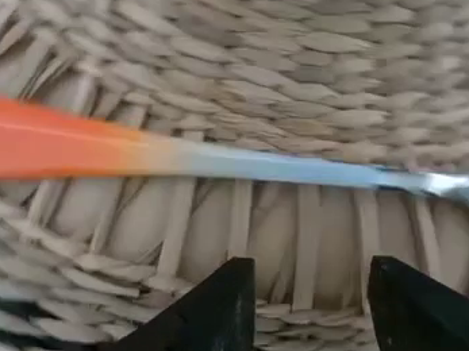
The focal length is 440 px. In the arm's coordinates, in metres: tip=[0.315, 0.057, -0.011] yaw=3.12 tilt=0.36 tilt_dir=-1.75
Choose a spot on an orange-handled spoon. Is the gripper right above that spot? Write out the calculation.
Orange-handled spoon: at (292, 162)
Going straight down, the gripper lands at: (316, 269)
Error right in the picture ~ -0.006 m
Error up in the picture ~ 0.026 m
Picture right, in the arm's axes = (cos(yaw), sin(yaw)) = (cos(3.12), sin(3.12)) = (-1.000, 0.022)
Picture up, in the arm's axes = (-sin(yaw), cos(yaw)) = (-0.022, -1.000)
Move = error right * picture right + error up * picture up = -0.006 * (-1.000, 0.022) + 0.026 * (-0.022, -1.000) = (0.005, -0.026) m
New position = tip + move = (0.315, 0.057) + (0.005, -0.026) = (0.320, 0.031) m
Distance to move = sqrt(0.005**2 + (-0.026)**2) = 0.026 m
Lined up (within 0.02 m)? 0.026 >= 0.02, so no
